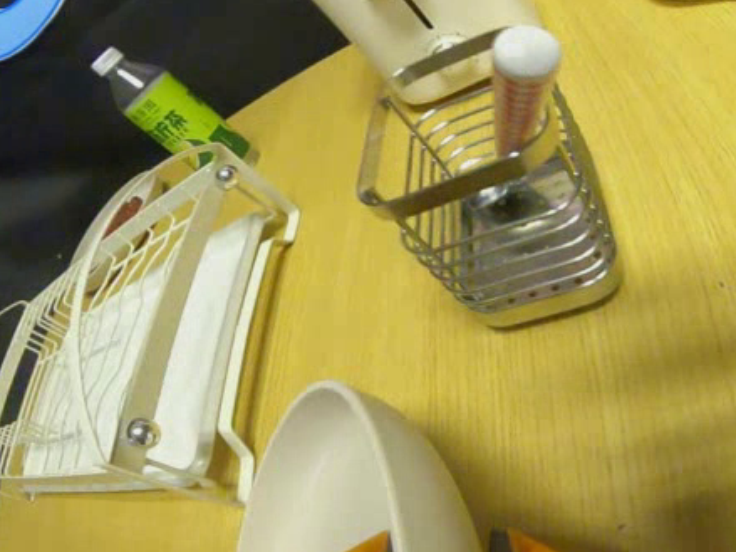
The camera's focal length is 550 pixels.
what is distance between the surface at 404,257 and the green-labelled plastic bottle near 165,108
Give it in cm. Return JSON. -> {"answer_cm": 32.0}
How far from the camera would you say the green-labelled plastic bottle near 165,108 is, in cm? Return JSON. -> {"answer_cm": 47.2}
The surface at 668,343 or the surface at 170,287, farther from camera? Return JSON. -> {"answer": "surface at 170,287"}
Give me the depth of the surface at 503,69. Give it in cm. Return JSON. -> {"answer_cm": 10.2}
camera distance: the surface at 458,547 less than the surface at 404,257? Return JSON. -> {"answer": true}
Figure out the depth difference between the surface at 0,259 and the closer surface at 346,96
Give it in cm. Return JSON. -> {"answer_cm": 48.8}
